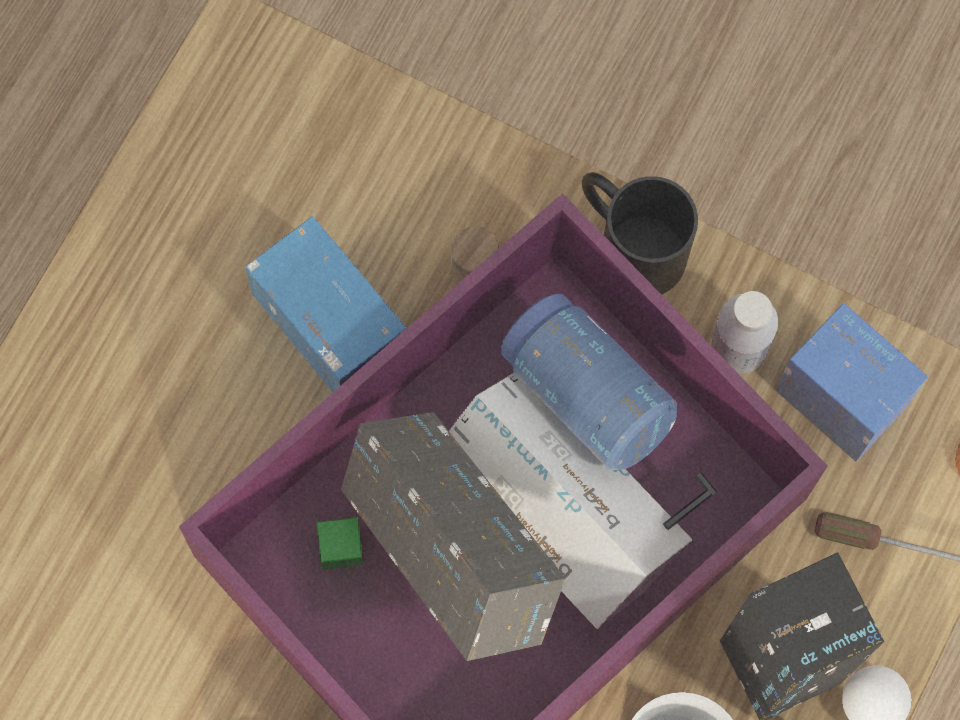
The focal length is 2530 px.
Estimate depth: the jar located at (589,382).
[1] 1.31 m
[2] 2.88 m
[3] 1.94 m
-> [3]
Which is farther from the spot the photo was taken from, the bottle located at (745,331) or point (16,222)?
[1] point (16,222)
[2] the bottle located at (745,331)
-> [1]
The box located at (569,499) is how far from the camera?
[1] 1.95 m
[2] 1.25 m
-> [1]
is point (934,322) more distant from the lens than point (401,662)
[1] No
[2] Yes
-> [2]
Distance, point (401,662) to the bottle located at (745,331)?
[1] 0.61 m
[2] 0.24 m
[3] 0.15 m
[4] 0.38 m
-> [4]
